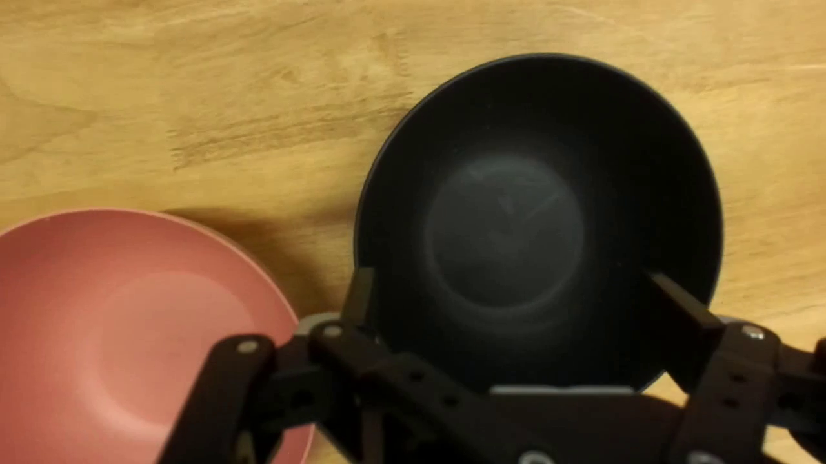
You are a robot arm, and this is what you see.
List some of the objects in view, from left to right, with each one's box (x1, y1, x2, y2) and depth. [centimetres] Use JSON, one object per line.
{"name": "pink bowl", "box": [0, 209, 297, 464], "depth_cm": 26.4}
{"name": "black bowl", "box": [355, 54, 722, 391], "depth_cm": 27.0}

